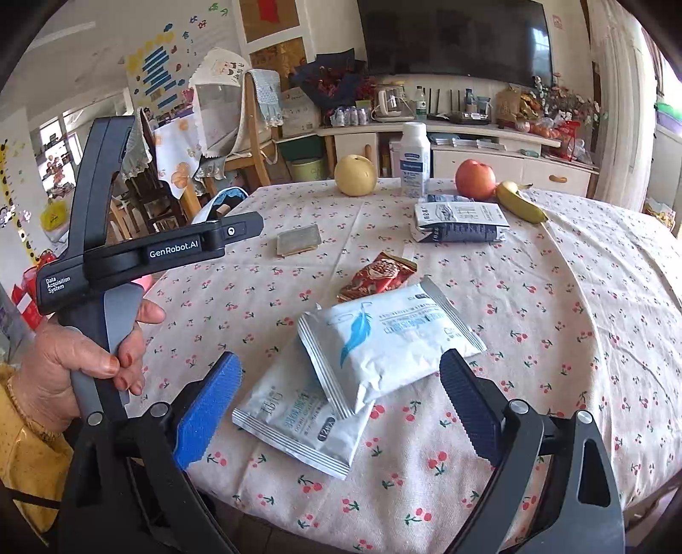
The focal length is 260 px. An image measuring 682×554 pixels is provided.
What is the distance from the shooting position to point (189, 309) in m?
0.297

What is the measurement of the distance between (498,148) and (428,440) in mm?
1541

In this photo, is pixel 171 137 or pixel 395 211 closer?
pixel 395 211

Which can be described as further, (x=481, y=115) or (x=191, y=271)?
(x=481, y=115)

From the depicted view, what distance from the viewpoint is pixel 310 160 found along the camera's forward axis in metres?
1.514

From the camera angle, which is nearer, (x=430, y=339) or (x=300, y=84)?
(x=430, y=339)

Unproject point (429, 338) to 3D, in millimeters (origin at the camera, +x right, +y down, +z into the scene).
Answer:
(67, 43, 191)

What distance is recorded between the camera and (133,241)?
9.9cm

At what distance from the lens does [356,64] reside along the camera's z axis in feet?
3.792

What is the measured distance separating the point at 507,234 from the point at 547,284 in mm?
110

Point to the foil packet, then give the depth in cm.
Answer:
(379, 275), 26.1 cm

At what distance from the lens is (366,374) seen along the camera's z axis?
0.164 metres

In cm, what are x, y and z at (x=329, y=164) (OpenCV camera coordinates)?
(-7.9, -71.1, 148.2)

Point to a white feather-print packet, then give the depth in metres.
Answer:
(392,336), 0.188 metres

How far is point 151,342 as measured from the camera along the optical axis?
25.9 cm

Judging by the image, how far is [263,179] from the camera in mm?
1378

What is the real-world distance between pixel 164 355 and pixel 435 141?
1.505m

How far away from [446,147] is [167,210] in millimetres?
1886

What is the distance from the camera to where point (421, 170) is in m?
0.406

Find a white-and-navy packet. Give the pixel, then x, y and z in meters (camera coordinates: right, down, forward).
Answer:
(460, 221), at (0.151, -0.078, 0.308)
